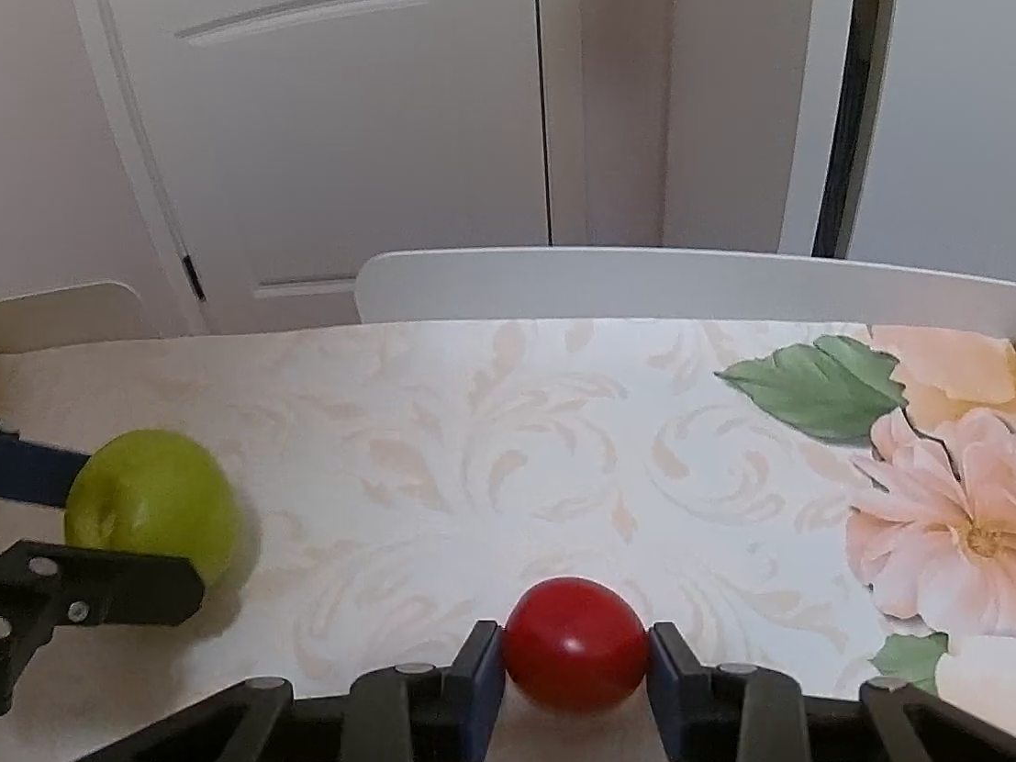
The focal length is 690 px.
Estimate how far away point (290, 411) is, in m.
0.237
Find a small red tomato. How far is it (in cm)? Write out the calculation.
Location: (573, 639)
Edge pixels: (575, 577), (575, 711)
Size in pixels = 711 − 577 = 134 px
Actual size ≈ 2.8 cm
Distance from the camera = focal length × actual size ÷ size in pixels = 690 × 2.8 ÷ 134 = 14.4 cm
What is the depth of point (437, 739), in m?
0.093
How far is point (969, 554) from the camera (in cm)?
18.8
